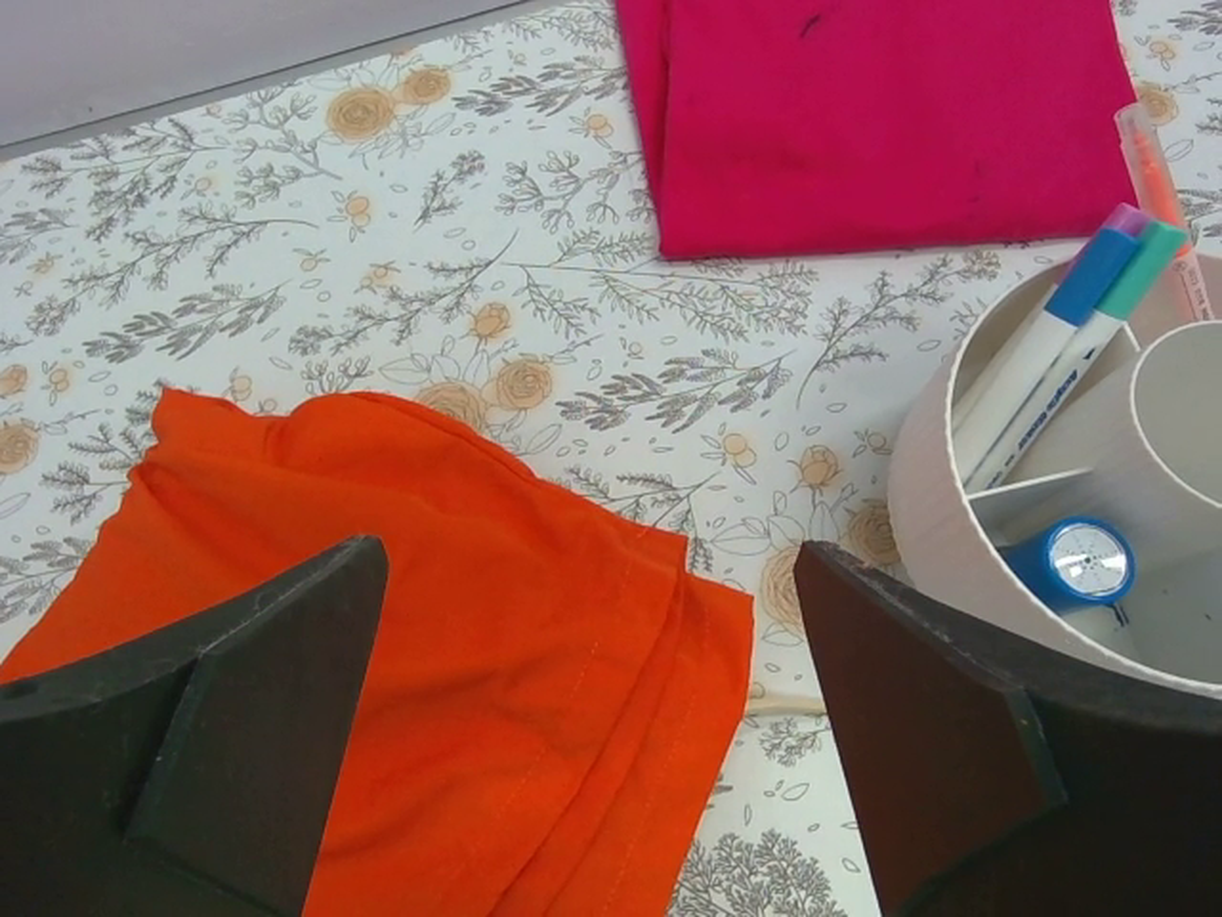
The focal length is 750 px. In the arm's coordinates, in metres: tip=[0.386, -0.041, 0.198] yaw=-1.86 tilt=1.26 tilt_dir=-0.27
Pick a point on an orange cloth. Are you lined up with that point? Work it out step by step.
Orange cloth: pixel (548, 711)
Spot straight below the gripper: (613, 651)
Offset right in the image ≈ -0.024 m
Offset up in the image ≈ -0.022 m
Image right, in the arm's axes = (cos(yaw), sin(yaw)) = (cos(-1.86), sin(-1.86)) = (-0.285, -0.958)
Image up, in the arm's axes = (-sin(yaw), cos(yaw)) = (0.958, -0.285)
Move = offset right * image right + offset up * image up = -0.024 * (-0.285, -0.958) + (-0.022) * (0.958, -0.285) = (-0.014, 0.029) m
Goal = tip + move = (0.386, -0.041) + (-0.014, 0.029) = (0.372, -0.012) m
Length of the move = sqrt((-0.014)^2 + 0.029^2) = 0.032 m
Lined up (within 0.02 m)? 0.032 >= 0.02, so no
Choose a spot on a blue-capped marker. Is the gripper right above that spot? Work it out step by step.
Blue-capped marker: pixel (1104, 256)
Spot straight below the gripper: (613, 651)
Offset right in the image ≈ 0.160 m
Offset up in the image ≈ 0.111 m
Image right, in the arm's axes = (cos(yaw), sin(yaw)) = (cos(-1.86), sin(-1.86)) = (-0.285, -0.958)
Image up, in the arm's axes = (-sin(yaw), cos(yaw)) = (0.958, -0.285)
Move = offset right * image right + offset up * image up = 0.160 * (-0.285, -0.958) + 0.111 * (0.958, -0.285) = (0.061, -0.185) m
Goal = tip + move = (0.386, -0.041) + (0.061, -0.185) = (0.447, -0.226) m
Length of the move = sqrt(0.061^2 + (-0.185)^2) = 0.195 m
Lined up (within 0.02 m)? 0.195 >= 0.02, so no
